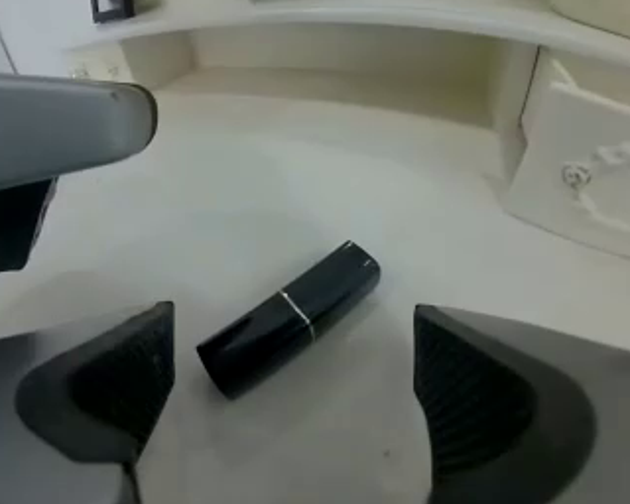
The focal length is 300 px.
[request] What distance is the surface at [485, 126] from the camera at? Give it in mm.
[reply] 207 millimetres.
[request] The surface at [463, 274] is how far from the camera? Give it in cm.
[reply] 13.9 centimetres.
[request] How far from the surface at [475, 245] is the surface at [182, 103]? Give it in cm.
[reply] 31.0 centimetres.
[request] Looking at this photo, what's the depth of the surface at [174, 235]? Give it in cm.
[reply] 16.8 centimetres.
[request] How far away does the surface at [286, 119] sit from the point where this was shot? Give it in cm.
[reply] 23.8 centimetres.
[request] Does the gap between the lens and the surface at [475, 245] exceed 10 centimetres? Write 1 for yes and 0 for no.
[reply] 1
